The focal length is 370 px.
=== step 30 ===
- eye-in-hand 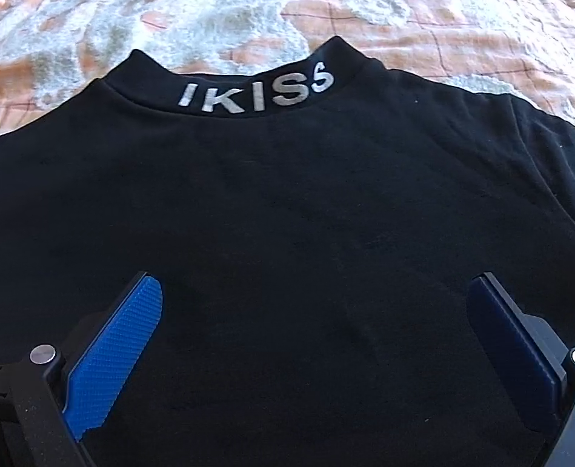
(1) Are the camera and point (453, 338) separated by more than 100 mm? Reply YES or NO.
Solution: YES
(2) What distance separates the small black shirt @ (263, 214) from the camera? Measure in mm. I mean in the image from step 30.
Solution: From where the picture was taken, the small black shirt @ (263, 214) is about 172 mm away.
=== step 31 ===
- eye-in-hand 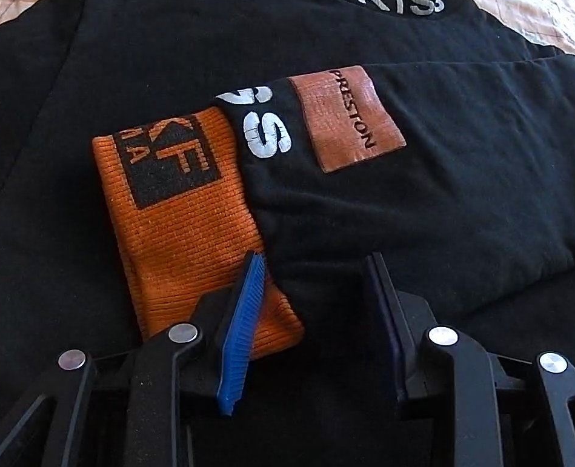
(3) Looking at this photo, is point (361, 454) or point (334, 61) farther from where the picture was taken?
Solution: Comparing point (361, 454) with point (334, 61), the object at greater depth is point (334, 61).
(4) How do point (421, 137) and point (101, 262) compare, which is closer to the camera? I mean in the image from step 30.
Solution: Of point (421, 137) and point (101, 262), nearest the camera position is point (101, 262).
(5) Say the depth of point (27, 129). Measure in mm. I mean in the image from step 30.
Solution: By my estimate, point (27, 129) is 183 mm from the camera.
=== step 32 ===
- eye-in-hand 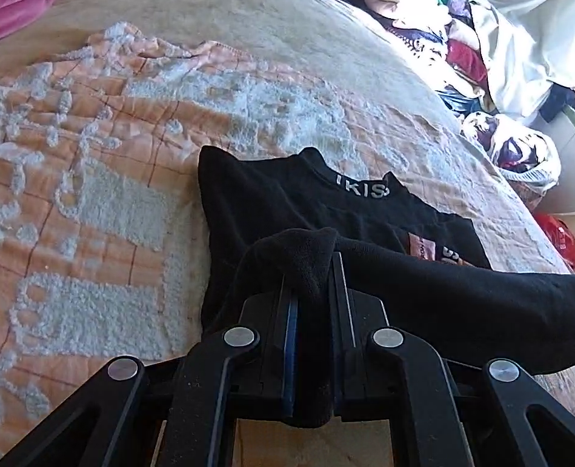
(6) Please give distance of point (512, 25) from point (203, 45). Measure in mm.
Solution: The segment joining point (512, 25) and point (203, 45) has a length of 1917 mm.
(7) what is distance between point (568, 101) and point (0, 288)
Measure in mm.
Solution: Taking depth into account, point (568, 101) and point (0, 288) are 2389 mm apart.
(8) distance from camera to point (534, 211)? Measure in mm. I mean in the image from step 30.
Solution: The depth of point (534, 211) is 177 mm.
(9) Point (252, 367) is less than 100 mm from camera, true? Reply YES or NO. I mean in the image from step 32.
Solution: YES
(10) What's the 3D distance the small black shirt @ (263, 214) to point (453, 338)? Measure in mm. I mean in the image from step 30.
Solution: The small black shirt @ (263, 214) and point (453, 338) sit about 104 mm from each other.
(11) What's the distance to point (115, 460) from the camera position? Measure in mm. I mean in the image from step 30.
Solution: Point (115, 460) is at a depth of 119 mm.
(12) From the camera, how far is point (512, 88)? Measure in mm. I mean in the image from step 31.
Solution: The z-distance from the camera to point (512, 88) is 198 mm.
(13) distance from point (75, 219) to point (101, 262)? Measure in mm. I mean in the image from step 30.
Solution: The estimated distance from point (101, 262) to point (75, 219) is 28 mm.
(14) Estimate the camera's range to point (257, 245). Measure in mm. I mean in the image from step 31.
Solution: In camera coordinates, point (257, 245) has a depth of 122 mm.
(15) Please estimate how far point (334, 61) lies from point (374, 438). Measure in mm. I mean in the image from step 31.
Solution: Going straight from point (334, 61) to point (374, 438) covers 162 mm.
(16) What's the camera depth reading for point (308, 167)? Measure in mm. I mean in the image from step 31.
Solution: Looking through the camera, point (308, 167) is about 142 mm away.
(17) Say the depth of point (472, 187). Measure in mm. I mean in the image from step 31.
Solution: From the lens, point (472, 187) is about 154 mm away.
